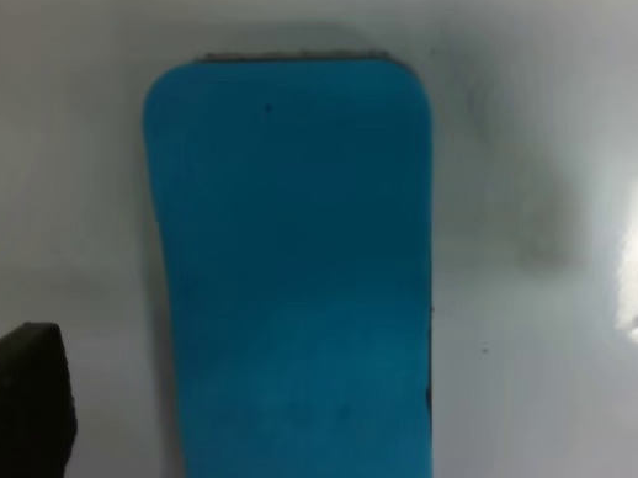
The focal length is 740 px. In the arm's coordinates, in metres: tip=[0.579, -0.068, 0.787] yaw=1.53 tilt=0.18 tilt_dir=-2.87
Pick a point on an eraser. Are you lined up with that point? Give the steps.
Eraser: at (296, 277)
Going straight down, the gripper lands at: (383, 339)
Offset right in the image ≈ -0.018 m
Offset up in the image ≈ 0.012 m
Image right, in the arm's axes = (cos(yaw), sin(yaw)) = (cos(1.53), sin(1.53)) = (0.041, 0.999)
Image up, in the arm's axes = (-sin(yaw), cos(yaw)) = (-0.999, 0.041)
Move = offset right · image right + offset up · image up = -0.018 · (0.041, 0.999) + 0.012 · (-0.999, 0.041) = (-0.013, -0.017) m
New position = tip + move = (0.579, -0.068) + (-0.013, -0.017) = (0.566, -0.085) m
Distance to move = √((-0.013)² + (-0.017)²) = 0.021 m
Lined up (within 0.02 m)? 0.021 ≥ 0.02, so no
